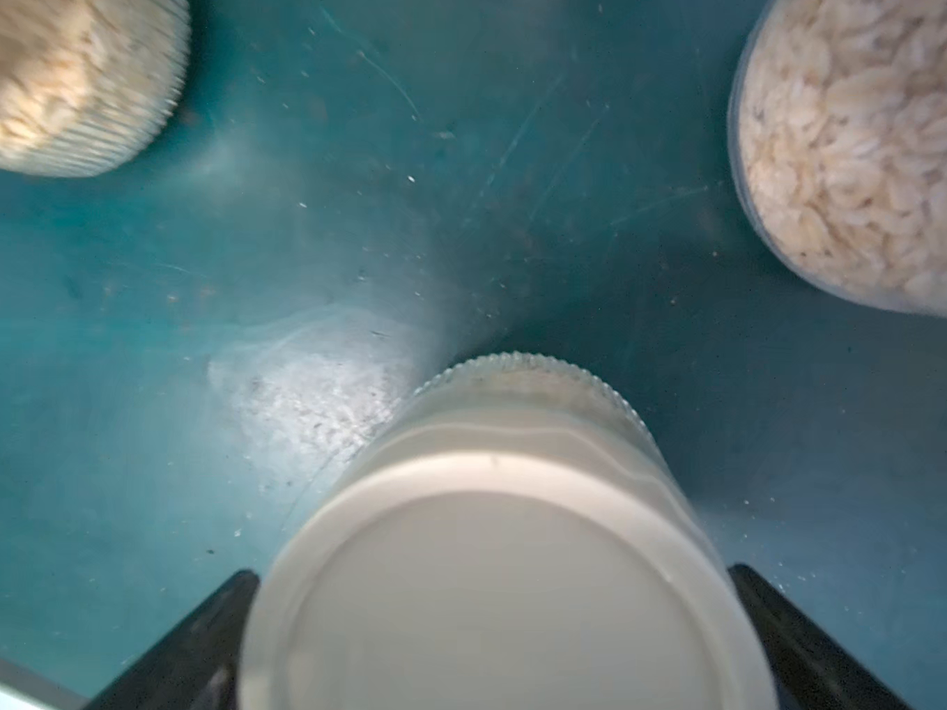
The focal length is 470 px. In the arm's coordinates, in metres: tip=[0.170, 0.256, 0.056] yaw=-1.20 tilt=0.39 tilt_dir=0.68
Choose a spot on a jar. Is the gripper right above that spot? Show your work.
Jar: pixel (941, 95)
Going straight down, the gripper lands at: (502, 496)
Error right in the picture ≈ 0.066 m
Error up in the picture ≈ 0.084 m
Picture right, in the arm's axes = (cos(yaw), sin(yaw)) = (cos(-1.20), sin(-1.20)) = (0.362, -0.932)
Picture up, in the arm's axes = (-sin(yaw), cos(yaw)) = (0.932, 0.362)
Move = error right × picture right + error up × picture up = 0.066 × (0.362, -0.932) + 0.084 × (0.932, 0.362) = (0.102, -0.031) m
Target = tip + move = (0.170, 0.256) + (0.102, -0.031) = (0.272, 0.225) m
Length of the move = √(0.102² + (-0.031)²) = 0.107 m
Lined up (within 0.02 m)? 0.107 ≥ 0.02, so no
